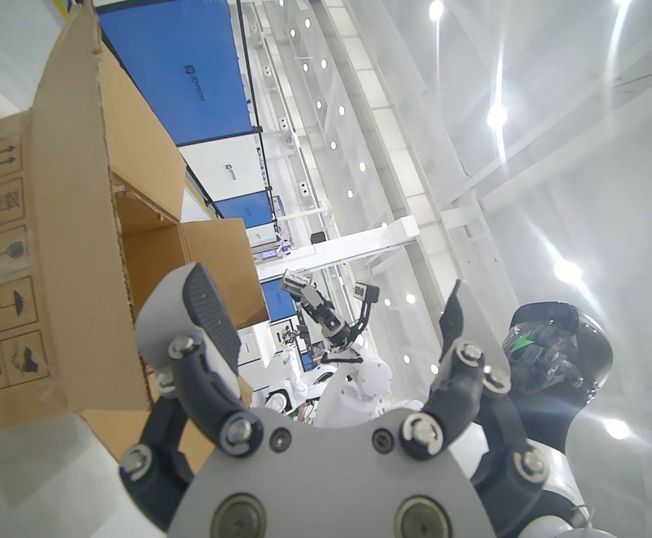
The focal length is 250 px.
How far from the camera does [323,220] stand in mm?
6875

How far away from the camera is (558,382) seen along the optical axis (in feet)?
1.301

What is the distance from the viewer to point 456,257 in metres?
4.706

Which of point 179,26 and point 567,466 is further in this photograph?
point 179,26

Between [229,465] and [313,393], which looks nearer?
[229,465]

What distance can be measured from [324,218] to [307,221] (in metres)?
0.505

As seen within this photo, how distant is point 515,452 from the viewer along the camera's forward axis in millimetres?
61

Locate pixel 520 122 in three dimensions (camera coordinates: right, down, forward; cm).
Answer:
(268.6, -209.5, 330.4)

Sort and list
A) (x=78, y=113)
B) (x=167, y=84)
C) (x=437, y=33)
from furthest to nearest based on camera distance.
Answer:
(x=437, y=33) > (x=167, y=84) > (x=78, y=113)

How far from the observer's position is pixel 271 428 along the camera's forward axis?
6.1cm

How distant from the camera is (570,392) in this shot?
392mm

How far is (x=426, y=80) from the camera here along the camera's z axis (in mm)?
4205

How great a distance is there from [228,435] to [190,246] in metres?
0.487

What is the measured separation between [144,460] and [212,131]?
3310mm

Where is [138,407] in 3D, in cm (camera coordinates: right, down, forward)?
(-9.1, 6.5, 10.8)

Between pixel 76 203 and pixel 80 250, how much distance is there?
0.026 meters

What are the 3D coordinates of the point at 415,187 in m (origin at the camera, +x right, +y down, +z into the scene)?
(1.640, -1.619, 4.829)

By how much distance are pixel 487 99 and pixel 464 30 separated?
1122 mm

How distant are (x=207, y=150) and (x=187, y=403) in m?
3.514

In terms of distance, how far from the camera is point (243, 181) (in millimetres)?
3669

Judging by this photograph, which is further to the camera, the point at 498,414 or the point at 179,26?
the point at 179,26

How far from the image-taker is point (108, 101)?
247mm

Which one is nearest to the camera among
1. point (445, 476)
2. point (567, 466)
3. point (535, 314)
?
point (445, 476)
